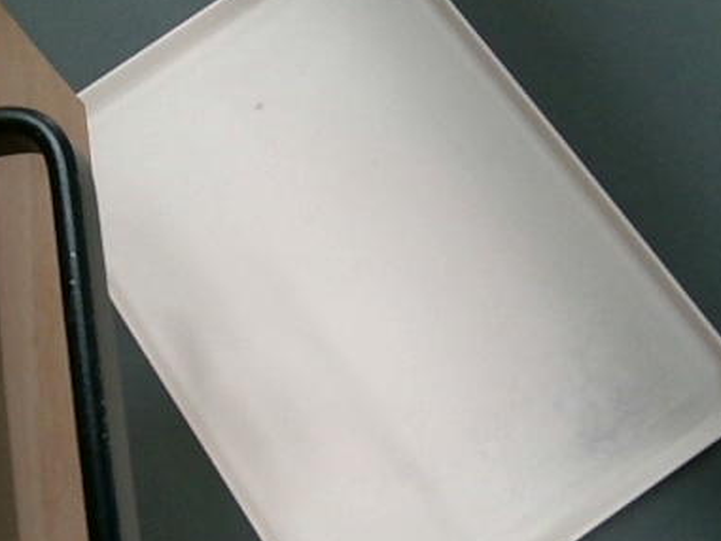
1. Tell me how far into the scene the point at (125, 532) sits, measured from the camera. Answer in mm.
141 mm
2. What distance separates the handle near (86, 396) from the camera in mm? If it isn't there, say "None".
145 mm
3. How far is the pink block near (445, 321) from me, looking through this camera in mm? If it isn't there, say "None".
None
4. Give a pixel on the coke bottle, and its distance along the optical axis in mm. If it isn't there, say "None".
None
